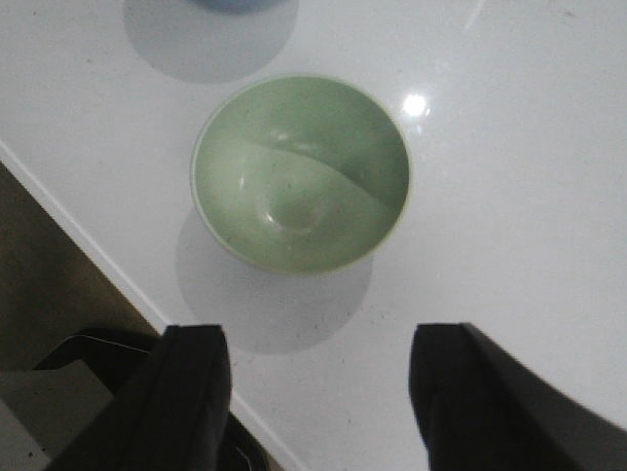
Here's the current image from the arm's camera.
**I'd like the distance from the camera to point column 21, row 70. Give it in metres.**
0.384 m

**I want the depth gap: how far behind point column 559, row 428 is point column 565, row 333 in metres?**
0.271 m

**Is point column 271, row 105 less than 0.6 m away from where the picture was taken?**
yes

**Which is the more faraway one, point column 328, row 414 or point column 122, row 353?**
point column 122, row 353

